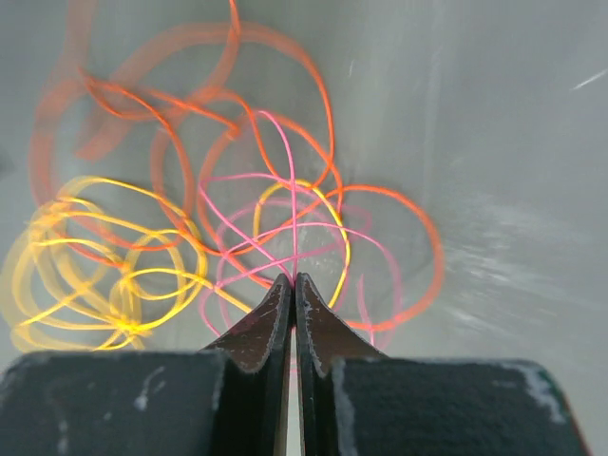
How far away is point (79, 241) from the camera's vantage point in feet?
0.873

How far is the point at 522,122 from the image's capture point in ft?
0.630

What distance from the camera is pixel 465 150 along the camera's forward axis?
20.1 cm

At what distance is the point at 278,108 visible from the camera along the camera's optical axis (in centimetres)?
21.9

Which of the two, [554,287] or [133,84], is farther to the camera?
[133,84]

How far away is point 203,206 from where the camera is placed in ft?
0.789

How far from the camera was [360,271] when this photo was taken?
226 millimetres

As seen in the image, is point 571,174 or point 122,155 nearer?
point 571,174

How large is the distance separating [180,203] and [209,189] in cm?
2.3

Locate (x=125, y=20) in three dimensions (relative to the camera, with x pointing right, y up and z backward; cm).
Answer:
(-11.1, 13.1, -22.9)

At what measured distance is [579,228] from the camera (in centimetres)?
19.5

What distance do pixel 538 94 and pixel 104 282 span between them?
0.296m

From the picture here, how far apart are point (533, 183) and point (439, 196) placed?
4.8 centimetres

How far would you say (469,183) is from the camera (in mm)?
203

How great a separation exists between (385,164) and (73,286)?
0.787 feet

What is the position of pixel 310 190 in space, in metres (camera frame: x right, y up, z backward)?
(0.004, 0.024, -0.223)

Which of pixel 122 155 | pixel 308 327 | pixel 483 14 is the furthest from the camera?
pixel 122 155

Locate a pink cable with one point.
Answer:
(294, 225)
